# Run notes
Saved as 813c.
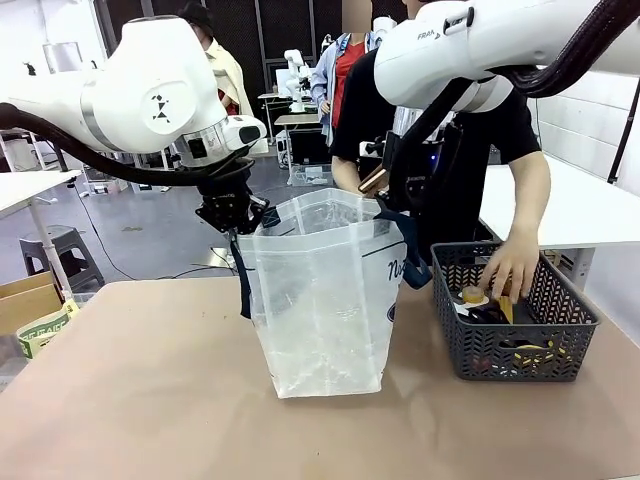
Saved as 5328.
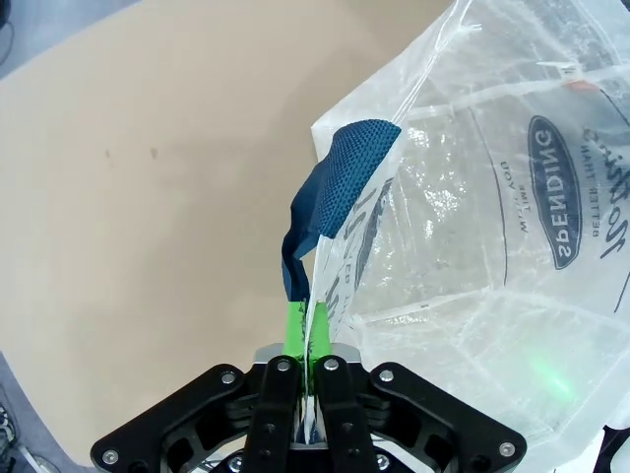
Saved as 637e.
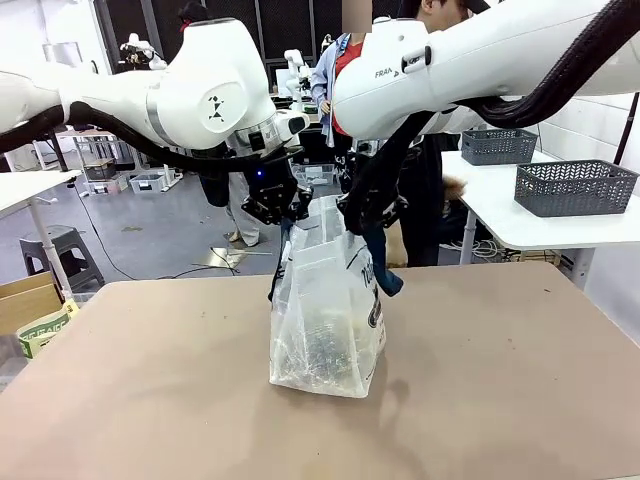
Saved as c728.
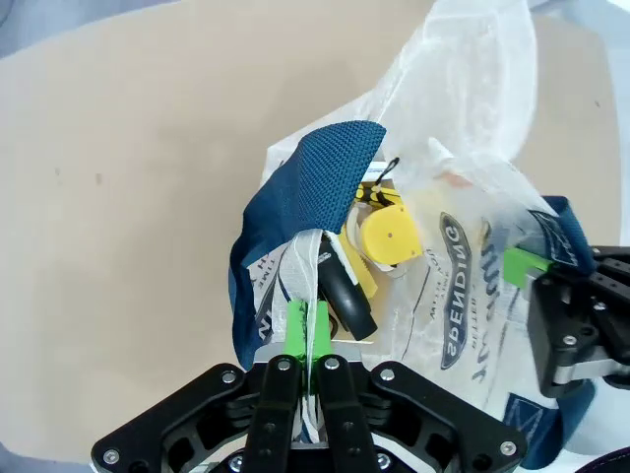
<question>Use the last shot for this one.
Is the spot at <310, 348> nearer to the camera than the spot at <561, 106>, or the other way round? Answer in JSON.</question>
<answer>{"estimate": "spot at <310, 348>"}</answer>
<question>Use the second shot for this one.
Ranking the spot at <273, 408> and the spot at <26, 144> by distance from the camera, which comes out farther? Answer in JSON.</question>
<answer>{"estimate": "spot at <26, 144>"}</answer>
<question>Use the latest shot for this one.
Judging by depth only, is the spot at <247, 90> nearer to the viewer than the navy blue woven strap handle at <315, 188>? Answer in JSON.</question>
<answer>{"estimate": false}</answer>
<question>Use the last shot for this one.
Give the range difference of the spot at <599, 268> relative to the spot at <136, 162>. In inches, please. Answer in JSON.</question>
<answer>{"estimate_in": -8.4}</answer>
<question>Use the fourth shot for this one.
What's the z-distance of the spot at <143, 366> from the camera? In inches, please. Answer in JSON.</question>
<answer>{"estimate_in": 14.7}</answer>
